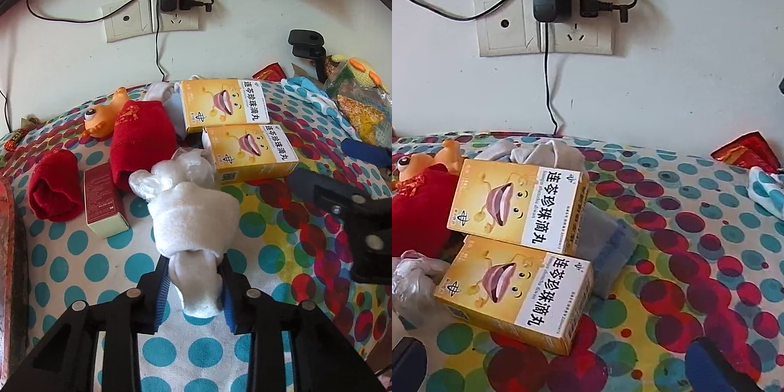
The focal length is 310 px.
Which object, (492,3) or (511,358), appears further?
(492,3)

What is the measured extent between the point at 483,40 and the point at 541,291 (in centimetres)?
32.5

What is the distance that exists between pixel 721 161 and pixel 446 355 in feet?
1.17

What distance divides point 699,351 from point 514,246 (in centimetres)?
12.5

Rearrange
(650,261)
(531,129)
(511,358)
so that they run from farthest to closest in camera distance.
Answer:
(531,129) > (650,261) > (511,358)

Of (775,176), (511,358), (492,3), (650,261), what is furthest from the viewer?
(775,176)

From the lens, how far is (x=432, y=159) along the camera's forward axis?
11.13 inches

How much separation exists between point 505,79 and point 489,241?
266 millimetres

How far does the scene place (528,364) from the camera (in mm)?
154

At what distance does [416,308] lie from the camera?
0.15 meters

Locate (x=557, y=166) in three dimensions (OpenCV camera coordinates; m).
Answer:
(-0.026, -0.026, 0.262)

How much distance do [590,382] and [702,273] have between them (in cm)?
11.7

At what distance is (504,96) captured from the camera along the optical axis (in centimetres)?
38.9

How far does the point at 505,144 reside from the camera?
0.932 ft

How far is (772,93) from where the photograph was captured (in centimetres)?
30.8

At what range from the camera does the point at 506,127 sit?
41.4 centimetres

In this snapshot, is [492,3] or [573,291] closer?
[573,291]

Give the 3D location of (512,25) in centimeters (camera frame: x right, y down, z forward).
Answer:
(-8.2, -20.8, 32.3)

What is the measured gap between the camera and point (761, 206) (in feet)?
0.96

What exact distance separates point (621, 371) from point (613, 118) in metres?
0.30

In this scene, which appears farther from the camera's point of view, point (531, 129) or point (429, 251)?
point (531, 129)

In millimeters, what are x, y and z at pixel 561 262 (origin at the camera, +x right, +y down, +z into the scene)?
(-15, 38, 172)

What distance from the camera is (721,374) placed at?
75mm
